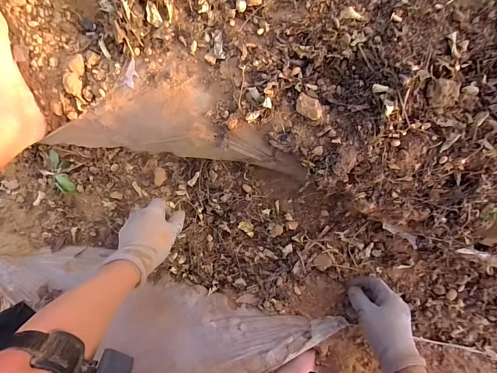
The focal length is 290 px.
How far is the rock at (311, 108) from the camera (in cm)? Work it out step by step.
Opposite edges: (296, 100), (322, 113)
Real size ≈ 3.6 cm
Apparent size = sqrt((322 - 296)^2 + (113 - 100)^2) = 29 px
Depth = focal length * real size / apparent size = 290 * 3.6 / 29 = 36.0 cm
